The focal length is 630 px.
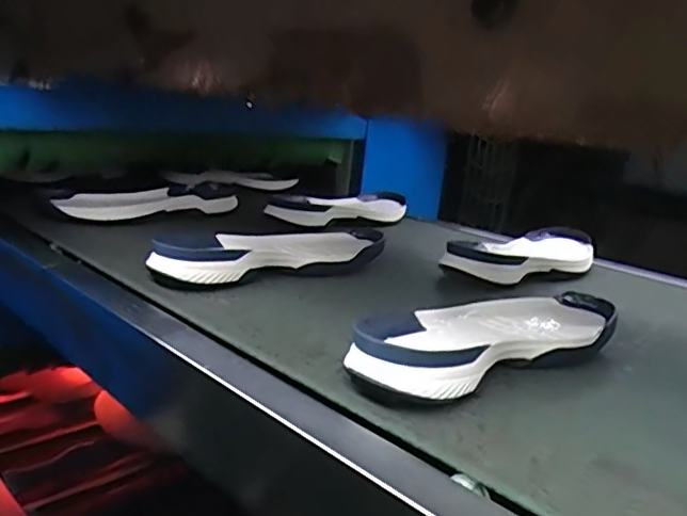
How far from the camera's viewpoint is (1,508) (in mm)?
1015

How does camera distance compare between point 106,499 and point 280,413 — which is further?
point 106,499

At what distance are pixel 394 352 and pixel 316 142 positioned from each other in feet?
3.155

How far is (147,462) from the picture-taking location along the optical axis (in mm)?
1215

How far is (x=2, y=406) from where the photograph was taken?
1406 millimetres

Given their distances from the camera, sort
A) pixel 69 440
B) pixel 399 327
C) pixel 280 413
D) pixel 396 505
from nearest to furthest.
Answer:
pixel 280 413 < pixel 399 327 < pixel 396 505 < pixel 69 440

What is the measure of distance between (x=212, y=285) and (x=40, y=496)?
77.3cm

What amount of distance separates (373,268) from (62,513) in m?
0.701

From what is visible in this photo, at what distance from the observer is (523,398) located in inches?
20.85

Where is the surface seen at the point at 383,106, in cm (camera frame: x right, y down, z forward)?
(1.4, -5.3, 22.1)

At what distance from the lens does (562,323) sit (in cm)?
67.6

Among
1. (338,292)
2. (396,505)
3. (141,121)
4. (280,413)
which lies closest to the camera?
(280,413)

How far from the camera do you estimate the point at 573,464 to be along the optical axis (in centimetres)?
42.9

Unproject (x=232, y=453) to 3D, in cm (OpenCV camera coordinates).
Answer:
(-13.1, 23.0, 73.8)

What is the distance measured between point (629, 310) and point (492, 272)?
179mm

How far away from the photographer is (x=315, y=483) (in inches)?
26.08

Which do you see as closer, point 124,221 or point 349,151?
point 124,221

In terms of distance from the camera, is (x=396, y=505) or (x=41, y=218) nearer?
(x=396, y=505)

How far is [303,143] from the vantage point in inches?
53.47

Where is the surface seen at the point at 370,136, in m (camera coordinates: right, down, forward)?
(0.062, -0.275, 1.428)

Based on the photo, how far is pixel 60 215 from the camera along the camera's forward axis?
1042 millimetres

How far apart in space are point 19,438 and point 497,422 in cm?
110.1

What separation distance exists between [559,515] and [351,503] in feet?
1.111
